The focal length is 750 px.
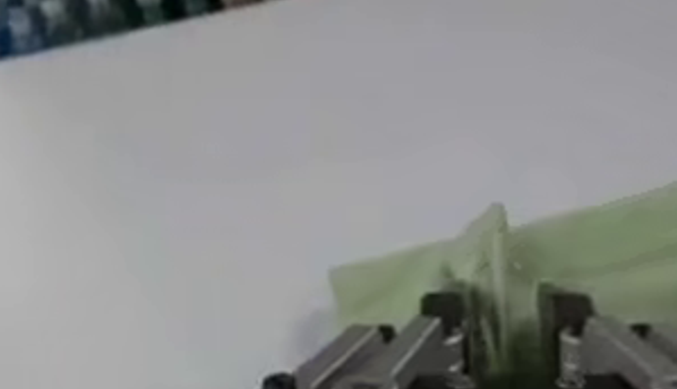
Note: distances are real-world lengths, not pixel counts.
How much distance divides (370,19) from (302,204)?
0.631ft

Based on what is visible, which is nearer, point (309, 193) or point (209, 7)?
point (309, 193)

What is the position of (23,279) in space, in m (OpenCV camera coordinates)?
(-0.135, 0.036, 0.356)

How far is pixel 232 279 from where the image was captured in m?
0.32

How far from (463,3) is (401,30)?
5.0cm

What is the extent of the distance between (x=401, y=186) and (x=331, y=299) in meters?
0.07

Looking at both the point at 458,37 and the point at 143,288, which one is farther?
the point at 458,37

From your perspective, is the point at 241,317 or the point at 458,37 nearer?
the point at 241,317

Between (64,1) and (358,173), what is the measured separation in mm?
1152

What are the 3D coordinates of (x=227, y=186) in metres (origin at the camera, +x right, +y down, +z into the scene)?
(-0.053, -0.005, 0.380)

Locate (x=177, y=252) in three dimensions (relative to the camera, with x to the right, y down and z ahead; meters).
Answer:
(-0.069, 0.025, 0.348)

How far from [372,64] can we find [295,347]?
215mm

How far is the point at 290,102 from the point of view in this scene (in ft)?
1.42

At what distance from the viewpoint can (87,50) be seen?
544 millimetres

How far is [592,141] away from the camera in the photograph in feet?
1.13

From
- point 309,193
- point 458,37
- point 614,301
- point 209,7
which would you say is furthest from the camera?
point 209,7

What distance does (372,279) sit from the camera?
285 millimetres

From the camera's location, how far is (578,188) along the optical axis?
1.050 feet

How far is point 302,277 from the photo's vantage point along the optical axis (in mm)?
316

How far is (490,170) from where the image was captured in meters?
0.34

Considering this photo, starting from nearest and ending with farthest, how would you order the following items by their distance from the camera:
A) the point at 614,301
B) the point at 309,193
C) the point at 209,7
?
the point at 614,301 → the point at 309,193 → the point at 209,7

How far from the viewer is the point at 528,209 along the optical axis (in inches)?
12.45

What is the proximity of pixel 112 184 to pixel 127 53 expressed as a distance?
158 millimetres
